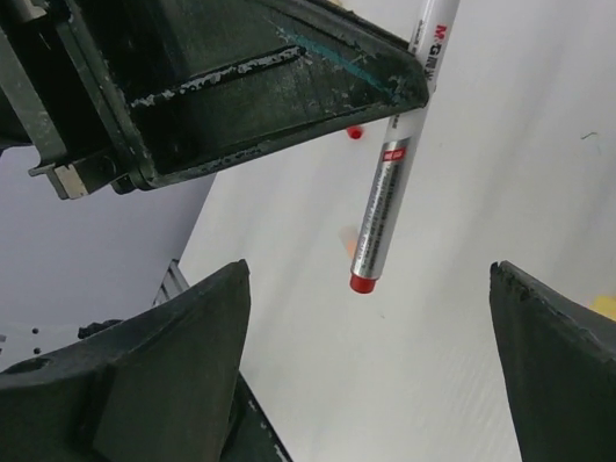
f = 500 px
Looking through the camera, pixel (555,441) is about 9.2 centimeters away.
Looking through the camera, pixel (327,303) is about 44.1 centimeters away.
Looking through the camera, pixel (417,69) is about 12.9 centimeters away.
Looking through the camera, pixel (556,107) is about 29.3 centimeters away.
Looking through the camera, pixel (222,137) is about 15.1 centimeters away.
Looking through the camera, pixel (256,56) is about 13.8 centimeters away.
